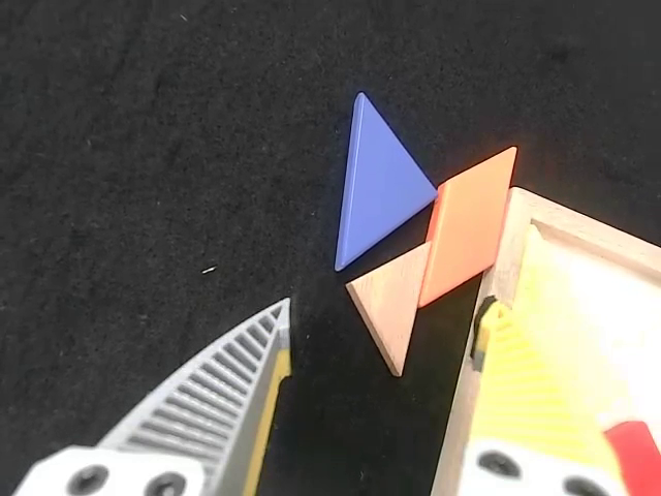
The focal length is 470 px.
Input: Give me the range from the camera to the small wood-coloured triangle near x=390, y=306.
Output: 156 millimetres
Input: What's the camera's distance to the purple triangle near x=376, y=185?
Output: 164 millimetres
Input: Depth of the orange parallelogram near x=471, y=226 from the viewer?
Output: 156 millimetres
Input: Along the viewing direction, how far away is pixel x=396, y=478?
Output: 153 millimetres
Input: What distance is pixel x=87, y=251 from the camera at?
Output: 148 millimetres
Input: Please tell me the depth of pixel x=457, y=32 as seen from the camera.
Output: 196 millimetres
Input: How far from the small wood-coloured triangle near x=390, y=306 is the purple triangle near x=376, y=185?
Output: 42 millimetres
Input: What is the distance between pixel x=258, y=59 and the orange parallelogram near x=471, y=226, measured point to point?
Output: 98 millimetres
